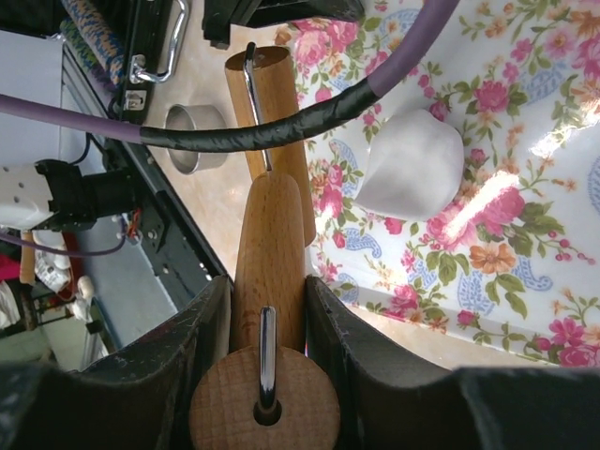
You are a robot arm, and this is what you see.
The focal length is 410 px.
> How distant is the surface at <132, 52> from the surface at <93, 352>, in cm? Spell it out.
Seventy-seven centimetres
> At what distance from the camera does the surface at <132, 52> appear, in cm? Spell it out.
Forty-three centimetres
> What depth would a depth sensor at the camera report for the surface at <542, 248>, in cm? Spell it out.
Twenty-two centimetres
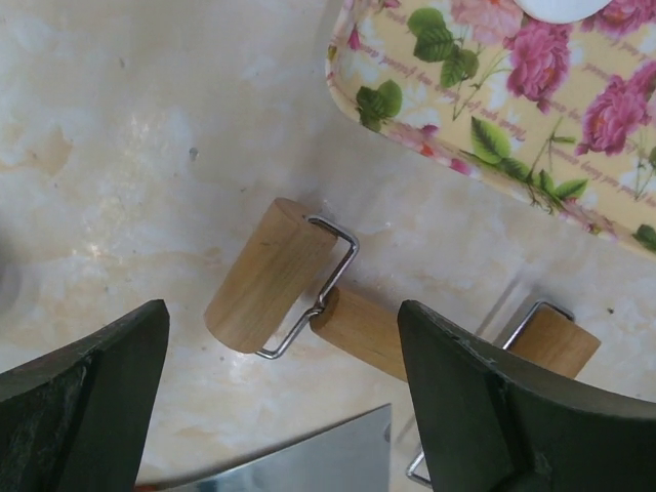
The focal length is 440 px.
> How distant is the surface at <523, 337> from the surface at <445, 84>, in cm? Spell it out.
Thirteen centimetres
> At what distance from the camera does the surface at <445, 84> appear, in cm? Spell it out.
Twenty centimetres
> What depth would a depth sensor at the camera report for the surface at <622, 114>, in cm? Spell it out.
Twenty-two centimetres
